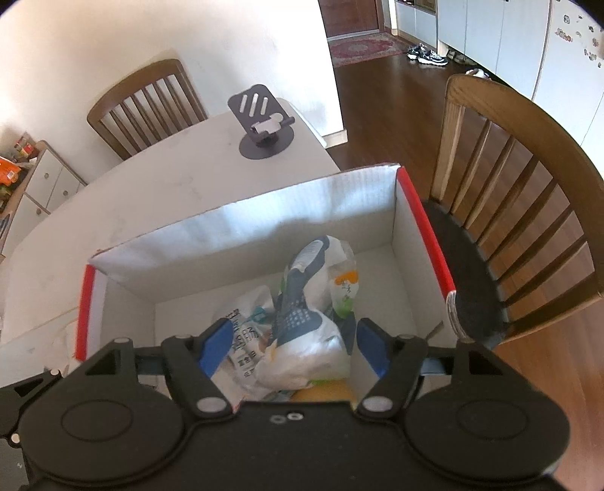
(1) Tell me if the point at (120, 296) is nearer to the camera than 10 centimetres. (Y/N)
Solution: N
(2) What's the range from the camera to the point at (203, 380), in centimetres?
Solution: Approximately 6.7 centimetres
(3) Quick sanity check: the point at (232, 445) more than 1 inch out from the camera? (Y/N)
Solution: Y
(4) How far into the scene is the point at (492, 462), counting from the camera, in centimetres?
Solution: Approximately 3.3 centimetres
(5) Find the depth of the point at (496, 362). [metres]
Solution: Approximately 0.069 metres
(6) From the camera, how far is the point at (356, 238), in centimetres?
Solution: Approximately 24.1 centimetres
